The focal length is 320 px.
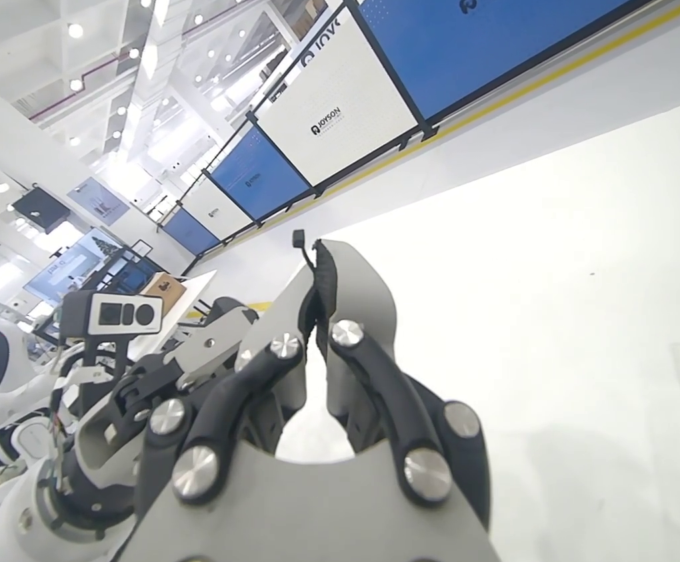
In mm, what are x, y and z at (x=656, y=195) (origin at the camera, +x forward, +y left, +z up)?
(286, -286, 78)

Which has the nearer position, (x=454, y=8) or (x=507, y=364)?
(x=507, y=364)

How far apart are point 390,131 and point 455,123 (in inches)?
20.35

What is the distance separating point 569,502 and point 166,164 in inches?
271.11

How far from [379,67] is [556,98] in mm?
1144

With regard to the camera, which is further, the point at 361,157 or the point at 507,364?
the point at 361,157

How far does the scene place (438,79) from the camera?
6.829ft

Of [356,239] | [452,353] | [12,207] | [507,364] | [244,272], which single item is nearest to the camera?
[507,364]

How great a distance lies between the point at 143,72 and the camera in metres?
4.89

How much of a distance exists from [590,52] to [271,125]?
228.7cm

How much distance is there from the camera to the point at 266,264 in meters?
2.77

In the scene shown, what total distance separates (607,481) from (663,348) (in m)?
0.10

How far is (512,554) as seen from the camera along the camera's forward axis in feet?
0.66

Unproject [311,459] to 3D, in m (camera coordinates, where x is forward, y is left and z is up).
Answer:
(0.345, 0.031, -0.201)

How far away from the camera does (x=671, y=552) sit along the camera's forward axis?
6.52 inches

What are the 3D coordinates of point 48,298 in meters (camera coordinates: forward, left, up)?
(4.054, 4.189, -0.257)

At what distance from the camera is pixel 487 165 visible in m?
1.66

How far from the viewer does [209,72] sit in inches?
208.17

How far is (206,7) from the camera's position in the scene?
4.74 metres

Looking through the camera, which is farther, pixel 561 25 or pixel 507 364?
pixel 561 25

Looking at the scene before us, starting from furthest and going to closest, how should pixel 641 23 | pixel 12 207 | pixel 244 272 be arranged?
pixel 12 207 > pixel 244 272 > pixel 641 23

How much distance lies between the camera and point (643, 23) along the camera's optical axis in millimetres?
1507

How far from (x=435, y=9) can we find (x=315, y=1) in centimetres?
481.0
